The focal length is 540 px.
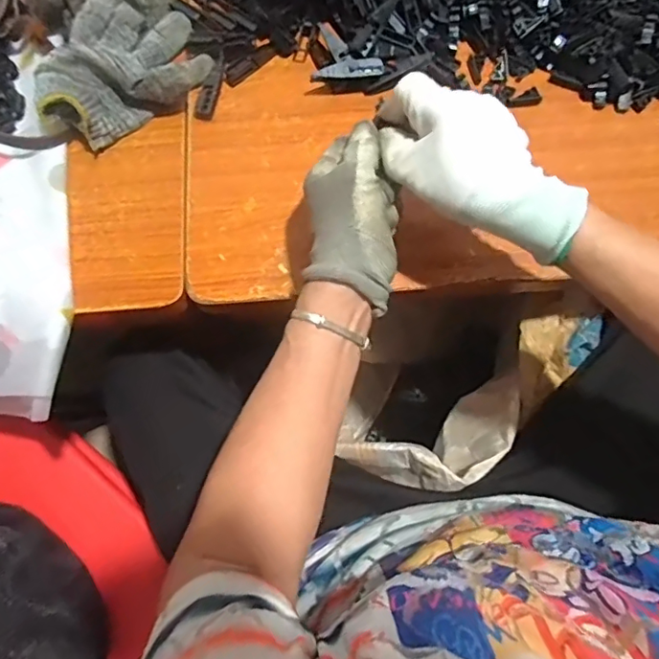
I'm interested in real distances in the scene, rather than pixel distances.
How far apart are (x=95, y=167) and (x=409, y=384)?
0.571 meters

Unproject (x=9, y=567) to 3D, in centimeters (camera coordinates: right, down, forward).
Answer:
(-31.1, 22.9, 52.7)

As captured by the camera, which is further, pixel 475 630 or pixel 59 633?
pixel 59 633

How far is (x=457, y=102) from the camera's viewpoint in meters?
0.356

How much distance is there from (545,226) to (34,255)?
0.402 meters

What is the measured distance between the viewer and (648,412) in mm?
536

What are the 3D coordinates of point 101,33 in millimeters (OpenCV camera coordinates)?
(-215, -279, 481)

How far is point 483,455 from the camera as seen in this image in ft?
1.783

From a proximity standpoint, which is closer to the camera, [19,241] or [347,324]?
[347,324]

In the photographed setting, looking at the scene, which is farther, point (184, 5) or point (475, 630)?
point (184, 5)

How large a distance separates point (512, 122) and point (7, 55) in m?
0.485

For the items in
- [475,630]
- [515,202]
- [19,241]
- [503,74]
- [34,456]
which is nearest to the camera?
[475,630]

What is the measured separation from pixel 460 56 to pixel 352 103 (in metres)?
0.114

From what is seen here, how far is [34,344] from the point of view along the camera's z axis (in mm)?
437

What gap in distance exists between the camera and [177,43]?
497 mm

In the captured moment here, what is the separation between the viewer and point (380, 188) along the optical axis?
0.376 meters

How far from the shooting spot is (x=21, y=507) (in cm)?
56.5

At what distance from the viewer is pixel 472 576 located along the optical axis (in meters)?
0.303

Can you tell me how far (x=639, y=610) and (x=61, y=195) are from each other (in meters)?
0.491

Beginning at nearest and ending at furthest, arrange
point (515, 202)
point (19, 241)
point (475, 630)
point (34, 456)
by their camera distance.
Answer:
point (475, 630) < point (515, 202) < point (19, 241) < point (34, 456)

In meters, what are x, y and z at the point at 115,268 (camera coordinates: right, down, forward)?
(-0.184, -0.053, 0.455)

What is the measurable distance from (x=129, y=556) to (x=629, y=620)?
1.559 ft

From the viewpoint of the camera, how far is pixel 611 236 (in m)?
0.329
